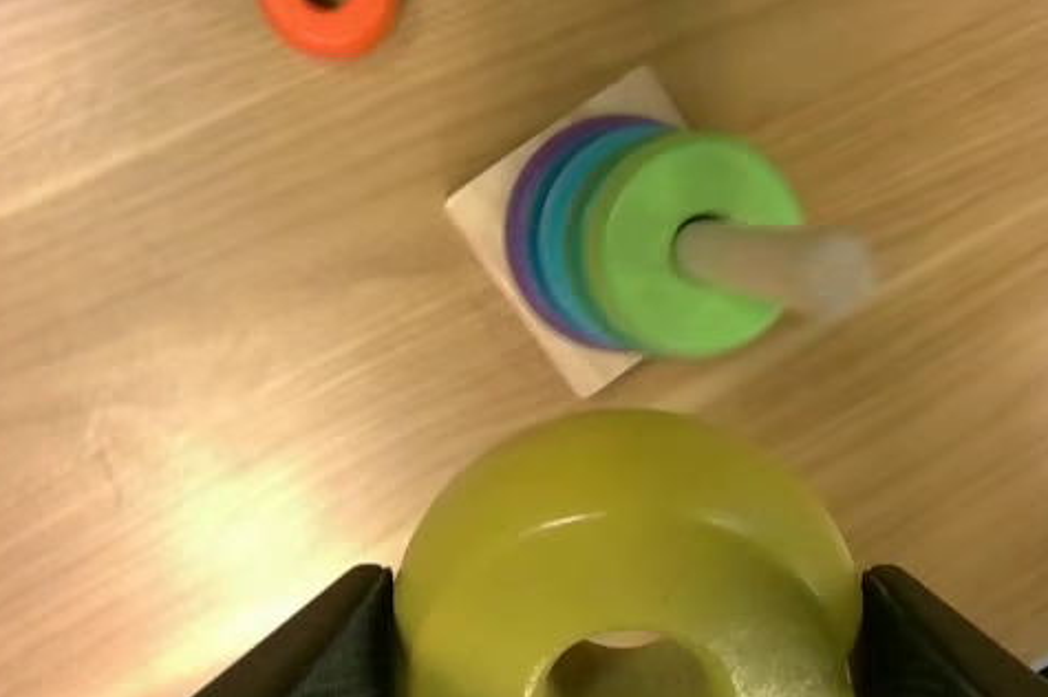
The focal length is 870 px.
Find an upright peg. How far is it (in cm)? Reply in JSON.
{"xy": [762, 261], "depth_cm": 15.0}
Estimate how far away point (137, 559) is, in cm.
29.6
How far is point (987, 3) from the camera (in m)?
0.336
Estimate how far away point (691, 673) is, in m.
0.090
